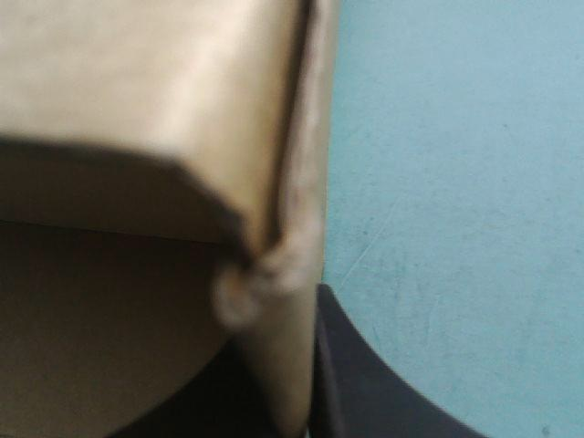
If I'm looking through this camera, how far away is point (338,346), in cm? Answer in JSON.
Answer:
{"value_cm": 8.7}
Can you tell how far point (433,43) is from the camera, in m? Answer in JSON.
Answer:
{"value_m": 0.331}
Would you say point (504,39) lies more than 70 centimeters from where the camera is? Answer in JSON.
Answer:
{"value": false}
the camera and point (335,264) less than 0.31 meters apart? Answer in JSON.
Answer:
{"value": true}
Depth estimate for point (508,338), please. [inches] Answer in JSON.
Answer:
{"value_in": 8.3}
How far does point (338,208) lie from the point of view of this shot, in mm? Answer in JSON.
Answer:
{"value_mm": 257}
